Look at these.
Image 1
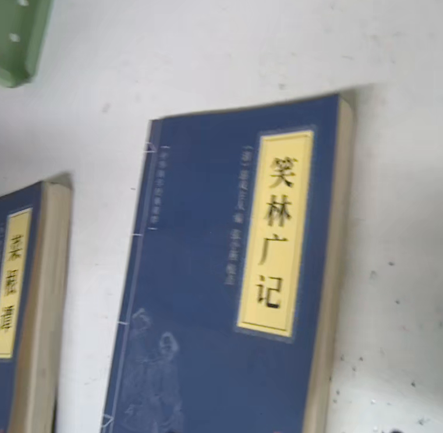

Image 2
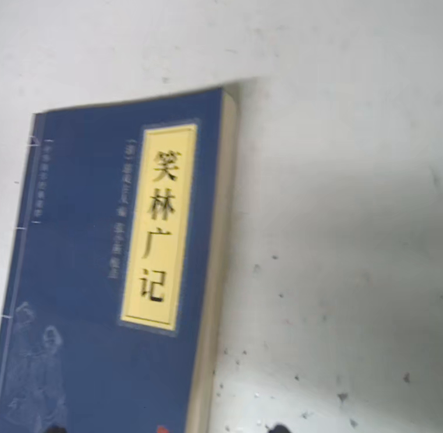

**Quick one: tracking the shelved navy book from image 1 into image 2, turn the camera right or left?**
left

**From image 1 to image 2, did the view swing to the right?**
yes

